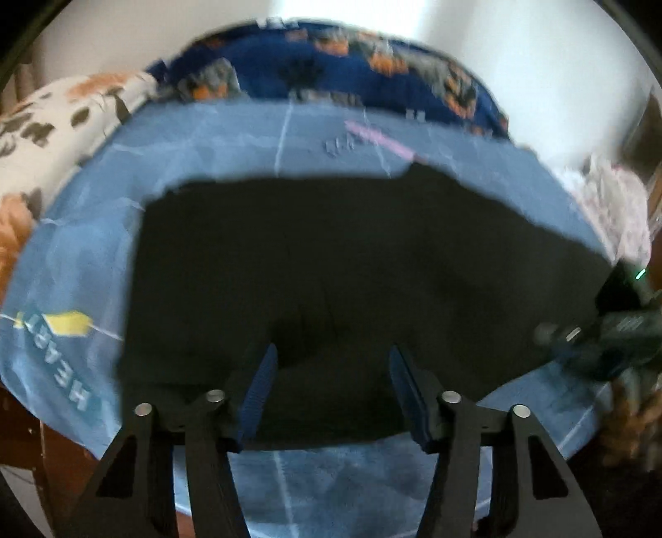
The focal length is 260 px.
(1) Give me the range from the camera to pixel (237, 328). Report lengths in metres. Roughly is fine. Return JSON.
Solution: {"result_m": 0.14}
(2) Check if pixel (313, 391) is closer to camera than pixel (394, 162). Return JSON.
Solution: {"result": true}
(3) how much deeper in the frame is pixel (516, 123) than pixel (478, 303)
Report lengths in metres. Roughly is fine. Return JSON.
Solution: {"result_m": 0.42}
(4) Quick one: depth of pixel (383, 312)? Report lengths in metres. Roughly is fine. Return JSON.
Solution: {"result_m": 0.16}
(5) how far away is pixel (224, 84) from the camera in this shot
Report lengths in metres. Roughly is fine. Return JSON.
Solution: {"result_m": 0.32}
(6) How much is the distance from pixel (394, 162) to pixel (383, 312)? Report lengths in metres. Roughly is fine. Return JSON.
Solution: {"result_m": 0.22}
